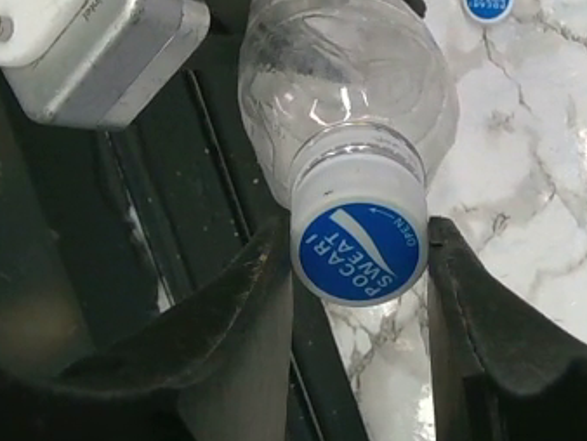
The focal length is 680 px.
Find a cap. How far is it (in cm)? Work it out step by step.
Position in the image: (358, 204)
Edge pixels: (359, 153), (359, 304)
Size in the image = 304 − 153 = 151 px
Actual size ≈ 3.1 cm
Depth = focal length × actual size / size in the image = 680 × 3.1 / 151 = 14.0 cm
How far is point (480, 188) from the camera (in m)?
0.416
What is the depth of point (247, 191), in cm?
44.3
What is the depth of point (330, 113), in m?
0.169
